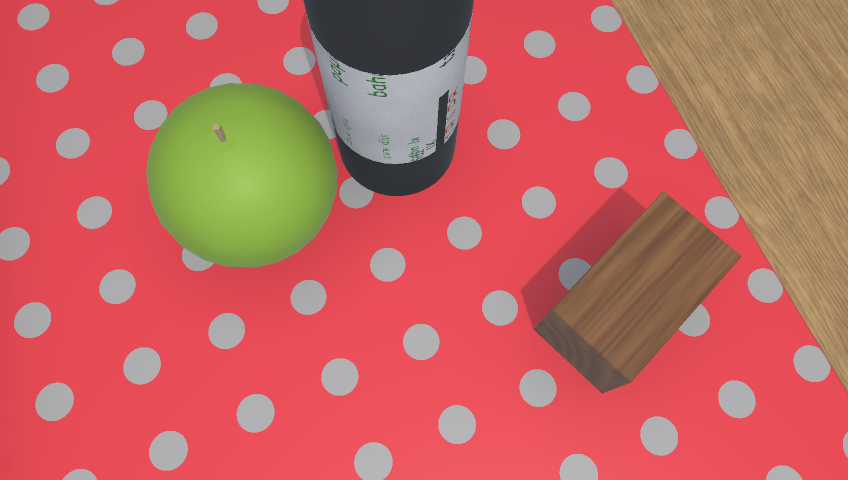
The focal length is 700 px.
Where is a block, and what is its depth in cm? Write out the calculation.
Location: (637, 294)
Edges: (573, 366), (700, 222)
Apparent size = √((700 − 573)² + (366 − 222)²) = 192 px
True size ≈ 8.4 cm
Distance = focal length × true size ÷ apparent size = 700 × 8.4 ÷ 192 = 30.6 cm
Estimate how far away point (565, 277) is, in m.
0.341
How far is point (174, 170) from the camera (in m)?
0.279
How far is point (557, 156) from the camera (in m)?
0.360
